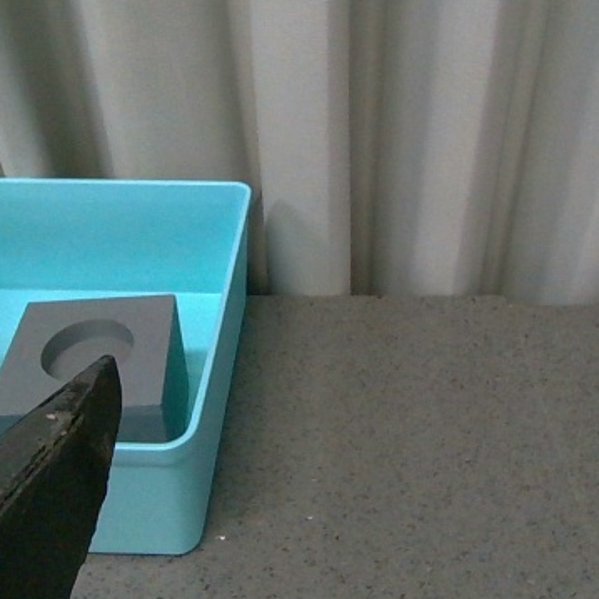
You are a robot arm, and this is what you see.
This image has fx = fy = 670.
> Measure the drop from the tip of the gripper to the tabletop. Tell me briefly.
The tips are 27.1 centimeters up.
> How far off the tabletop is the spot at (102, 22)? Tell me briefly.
It's 22.2 centimeters up.
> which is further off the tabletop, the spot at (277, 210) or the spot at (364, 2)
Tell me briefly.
The spot at (364, 2) is higher.
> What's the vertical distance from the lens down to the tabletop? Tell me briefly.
It's 34.3 centimeters up.
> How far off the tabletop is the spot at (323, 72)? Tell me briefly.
Its height is 19.4 centimeters.
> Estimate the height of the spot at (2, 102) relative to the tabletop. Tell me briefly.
Its height is 16.6 centimeters.
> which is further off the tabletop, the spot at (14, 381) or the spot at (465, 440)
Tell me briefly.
It's the spot at (14, 381).
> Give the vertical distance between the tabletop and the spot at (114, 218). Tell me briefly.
Its height is 7.4 centimeters.
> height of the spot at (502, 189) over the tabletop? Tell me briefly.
It's 8.5 centimeters up.
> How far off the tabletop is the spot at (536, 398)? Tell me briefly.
Its height is 0.0 centimeters.
